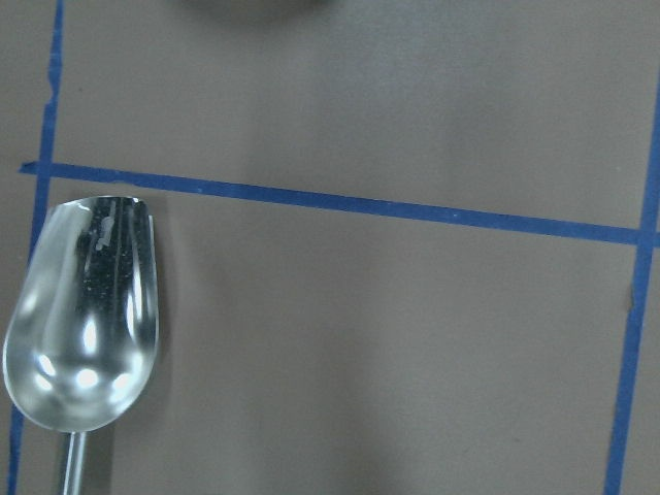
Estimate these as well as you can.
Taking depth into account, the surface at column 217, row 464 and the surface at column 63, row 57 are thirty centimetres apart.
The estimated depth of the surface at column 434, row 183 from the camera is thirty-one centimetres.
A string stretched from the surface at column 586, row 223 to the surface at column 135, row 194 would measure thirty centimetres.
